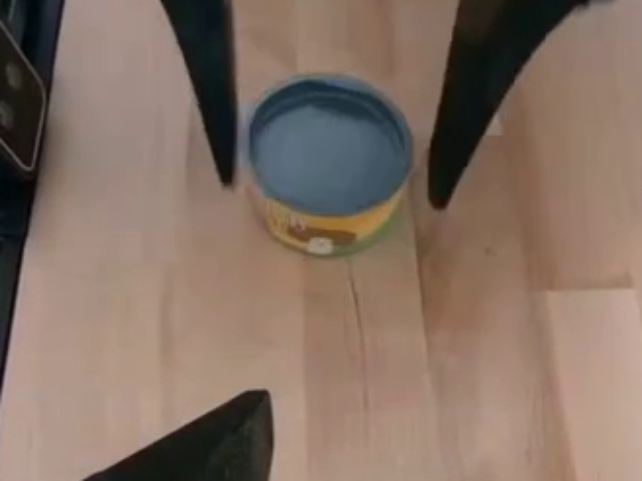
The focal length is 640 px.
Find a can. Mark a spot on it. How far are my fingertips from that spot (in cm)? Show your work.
Where the fingertips would meet: at (475, 414), depth ≈ 10.9 cm
Can: at (326, 130), depth ≈ 24.1 cm
Forward = object depth − fingertip depth = 24.1 − 10.9 = 13.2 cm
Right of the fingertips ≈ -4.3 cm
Down from the fingertips ≈ -8.5 cm
Straight-line distance = √(forward² + right² + down²) = √(13.2² + (-4.3)² + (-8.5)²) = 16.3 cm
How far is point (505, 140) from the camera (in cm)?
29.2
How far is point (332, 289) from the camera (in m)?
0.250
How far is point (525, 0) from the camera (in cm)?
16.2
